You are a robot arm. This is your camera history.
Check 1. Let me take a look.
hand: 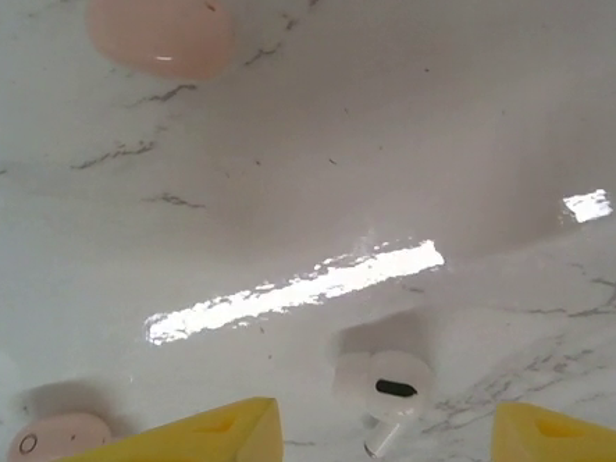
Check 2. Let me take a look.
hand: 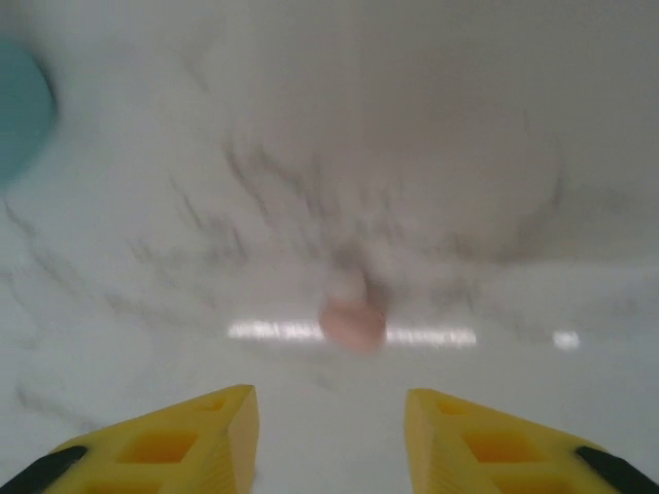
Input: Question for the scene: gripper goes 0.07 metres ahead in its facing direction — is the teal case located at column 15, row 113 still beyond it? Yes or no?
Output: No.
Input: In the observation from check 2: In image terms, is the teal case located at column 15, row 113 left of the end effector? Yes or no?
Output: Yes.
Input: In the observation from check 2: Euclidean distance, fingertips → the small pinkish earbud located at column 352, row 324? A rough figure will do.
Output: Approx. 0.03 metres.
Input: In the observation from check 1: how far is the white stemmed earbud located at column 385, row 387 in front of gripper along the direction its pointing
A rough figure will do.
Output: Approx. 0.02 metres.
